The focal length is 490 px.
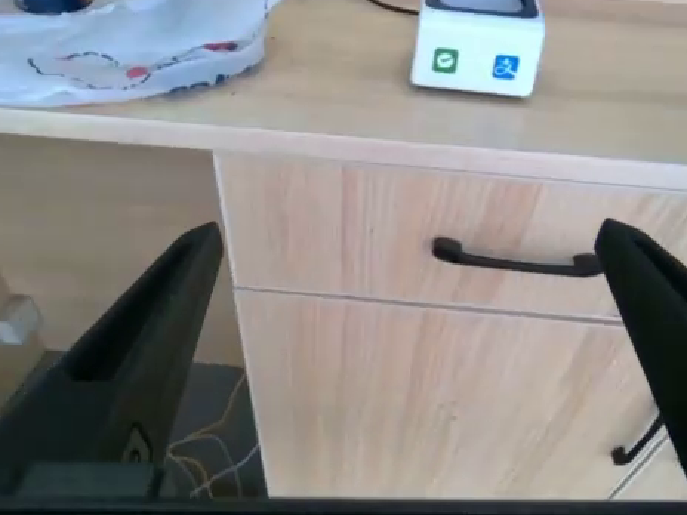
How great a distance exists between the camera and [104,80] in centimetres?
30.0

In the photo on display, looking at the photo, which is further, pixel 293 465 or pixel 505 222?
pixel 293 465

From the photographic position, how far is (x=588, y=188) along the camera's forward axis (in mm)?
295

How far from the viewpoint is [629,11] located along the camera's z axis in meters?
0.49

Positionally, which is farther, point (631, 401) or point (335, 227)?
point (631, 401)

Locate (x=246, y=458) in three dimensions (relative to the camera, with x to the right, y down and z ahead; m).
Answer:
(-0.213, 0.446, 1.088)

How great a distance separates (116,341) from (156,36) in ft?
0.93

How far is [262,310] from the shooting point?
1.323 ft

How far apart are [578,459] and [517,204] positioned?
1.323 ft

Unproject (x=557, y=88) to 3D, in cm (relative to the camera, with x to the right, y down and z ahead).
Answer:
(16.3, -12.9, 35.3)

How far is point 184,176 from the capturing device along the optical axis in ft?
2.75

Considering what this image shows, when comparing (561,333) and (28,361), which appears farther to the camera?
(28,361)

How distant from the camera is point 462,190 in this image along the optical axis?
304 mm

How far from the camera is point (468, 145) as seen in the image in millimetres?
294

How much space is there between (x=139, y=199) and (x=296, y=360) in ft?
1.88

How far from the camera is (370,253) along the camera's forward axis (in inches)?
13.72

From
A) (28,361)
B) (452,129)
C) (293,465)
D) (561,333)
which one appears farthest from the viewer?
(28,361)

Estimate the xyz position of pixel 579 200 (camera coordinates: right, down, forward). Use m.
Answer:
(0.153, -0.037, 0.302)

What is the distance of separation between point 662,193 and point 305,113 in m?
0.24

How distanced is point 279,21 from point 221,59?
127 mm

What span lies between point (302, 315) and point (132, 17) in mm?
241

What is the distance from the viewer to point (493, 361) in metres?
0.43

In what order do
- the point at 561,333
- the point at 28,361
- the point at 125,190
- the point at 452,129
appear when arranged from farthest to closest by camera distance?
the point at 28,361
the point at 125,190
the point at 561,333
the point at 452,129
